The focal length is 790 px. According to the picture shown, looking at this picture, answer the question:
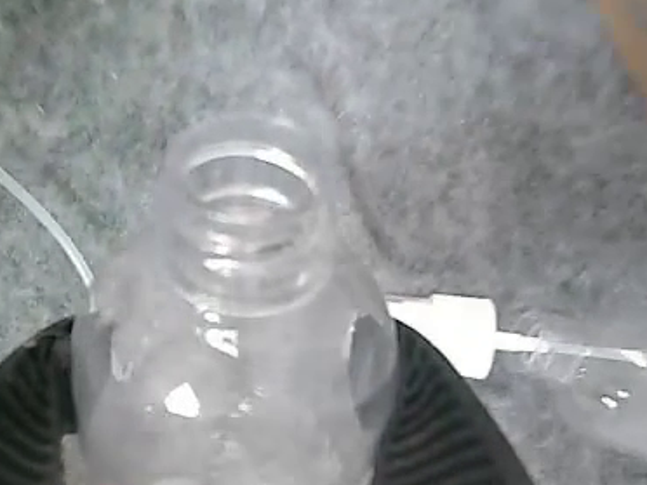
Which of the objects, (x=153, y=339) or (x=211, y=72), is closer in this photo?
(x=153, y=339)

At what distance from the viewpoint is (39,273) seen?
228 mm

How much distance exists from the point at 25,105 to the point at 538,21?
0.142m

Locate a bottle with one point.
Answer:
(247, 200)

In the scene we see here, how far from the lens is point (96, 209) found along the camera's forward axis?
0.223 meters

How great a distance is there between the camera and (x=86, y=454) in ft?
0.367

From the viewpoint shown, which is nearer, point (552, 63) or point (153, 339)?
point (153, 339)

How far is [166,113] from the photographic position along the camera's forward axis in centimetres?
21.6

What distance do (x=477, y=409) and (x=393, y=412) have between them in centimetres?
1.1

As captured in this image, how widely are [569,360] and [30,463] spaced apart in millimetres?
195

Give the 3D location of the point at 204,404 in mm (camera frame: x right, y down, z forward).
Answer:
(-16, 22, 108)

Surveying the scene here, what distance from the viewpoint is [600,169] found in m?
0.237

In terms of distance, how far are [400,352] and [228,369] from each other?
0.096 ft

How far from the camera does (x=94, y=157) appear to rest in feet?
0.714

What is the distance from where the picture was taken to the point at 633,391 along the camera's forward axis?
0.264 m

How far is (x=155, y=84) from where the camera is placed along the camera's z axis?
21.2cm

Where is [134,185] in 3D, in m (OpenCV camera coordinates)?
(-0.054, -0.016, 0.222)
